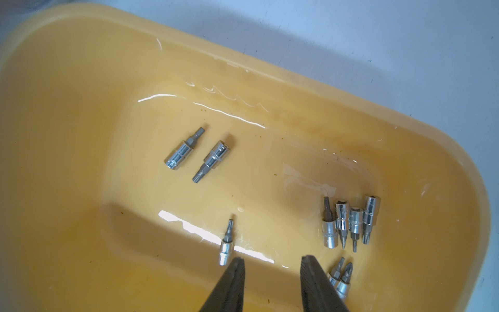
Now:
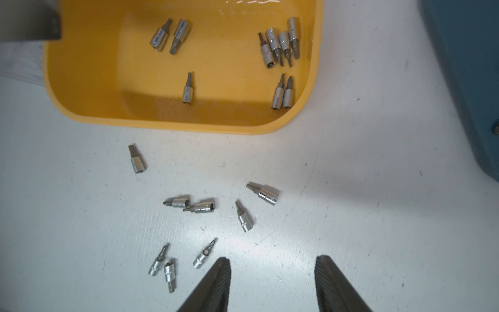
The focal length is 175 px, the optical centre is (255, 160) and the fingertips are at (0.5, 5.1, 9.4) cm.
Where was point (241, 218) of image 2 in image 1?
out of view
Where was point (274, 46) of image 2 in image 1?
[341, 226]
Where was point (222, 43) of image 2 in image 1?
[270, 187]
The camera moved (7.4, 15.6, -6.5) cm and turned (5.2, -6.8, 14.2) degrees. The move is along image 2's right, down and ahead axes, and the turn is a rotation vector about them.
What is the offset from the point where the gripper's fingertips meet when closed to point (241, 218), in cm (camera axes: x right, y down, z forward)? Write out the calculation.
Match in image 1: out of view, so can't triangulate
Depth by eye ≈ 19.2 cm
Right of the camera ≈ -1.6 cm
Down from the camera ≈ 6.0 cm
Offset = (right, down, depth) − fingertips = (-1.6, 6.0, 19.2) − (0.5, 5.1, 9.4) = (-2.1, 0.9, 9.8) cm
Would the fingertips close on that exact spot? no
